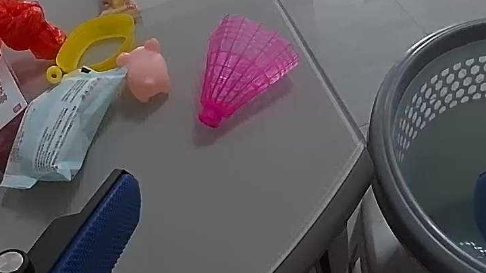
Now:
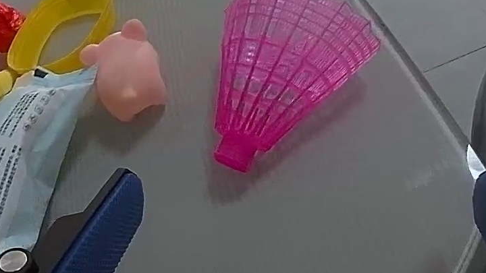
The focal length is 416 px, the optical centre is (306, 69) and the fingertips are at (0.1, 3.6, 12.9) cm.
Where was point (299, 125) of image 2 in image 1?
[250, 102]
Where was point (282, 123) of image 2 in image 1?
[239, 99]
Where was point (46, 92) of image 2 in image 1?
[94, 78]
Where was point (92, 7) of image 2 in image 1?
[118, 32]
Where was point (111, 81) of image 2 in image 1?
[137, 74]
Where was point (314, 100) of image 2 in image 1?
[258, 87]
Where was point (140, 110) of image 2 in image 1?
[154, 94]
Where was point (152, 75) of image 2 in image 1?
[163, 73]
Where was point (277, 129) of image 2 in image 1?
[235, 102]
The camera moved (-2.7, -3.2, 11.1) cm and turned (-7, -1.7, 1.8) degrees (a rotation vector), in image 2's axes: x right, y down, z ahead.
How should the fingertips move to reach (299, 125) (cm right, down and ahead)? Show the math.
Same point in image 1: (250, 102)
Lens distortion: small
With the camera's turn undone = (250, 102) rotated by (7, 1.7, -1.8) degrees = (263, 53)
Shift in y = 53 - 125 = -72 px
Pixels from centre = 53 - 69 = -16 px
Depth = (focal length × move down - pixels from centre × move ahead) / shift = (416 × (-3.2) - (-16) × 11.1) / (-72) = (-1331.2 - (-177.6)) / (-72) = -1153.6 / (-72) = 16.0 cm
Right of the camera = (x - centre x) × depth / focal length = (299 - 306) × 16.0 / 416 = -0.3 cm
Down from the camera = (y - centre y) × depth / focal length = (125 - 69) × 16.0 / 416 = 2.2 cm
From the fingertips = (right, down, depth) - fingertips = (-0.3, 2.2, 16.0) - (0.1, 3.6, 12.9) = (-0.4, -1.4, 3.1) cm
Is that point where the fingertips would close? no
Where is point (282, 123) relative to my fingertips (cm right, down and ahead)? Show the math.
Same point in image 1: (239, 99)
Lens distortion: small
With the camera's turn undone = (239, 99) rotated by (7, 1.7, -1.8) degrees = (252, 50)
Shift in y = 50 - 123 = -73 px
Pixels from centre = 50 - 69 = -19 px
Depth = (focal length × move down - pixels from centre × move ahead) / shift = (416 × (-3.2) - (-19) × 11.1) / (-73) = (-1331.2 - (-210.9)) / (-73) = -1120.3 / (-73) = 15.3 cm
Right of the camera = (x - centre x) × depth / focal length = (282 - 306) × 15.3 / 416 = -0.9 cm
Down from the camera = (y - centre y) × depth / focal length = (123 - 69) × 15.3 / 416 = 2.0 cm
From the fingertips = (right, down, depth) - fingertips = (-0.9, 2.0, 15.3) - (0.1, 3.6, 12.9) = (-1.0, -1.6, 2.4) cm
Is that point where the fingertips would close? no
